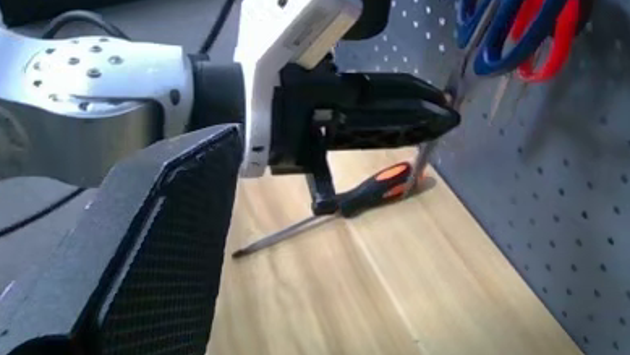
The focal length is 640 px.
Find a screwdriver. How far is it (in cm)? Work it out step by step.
Location: (383, 188)
Opposite edges: (250, 254), (410, 174)
Span in pixels = √((410 - 250)² + (254 - 174)²) = 179 px
True span ≈ 15.2 cm
Depth = focal length · true span / span in pixels = 640 · 15.2 / 179 = 54.3 cm
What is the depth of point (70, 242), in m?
0.07
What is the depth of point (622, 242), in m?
0.38
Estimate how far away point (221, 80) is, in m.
0.31
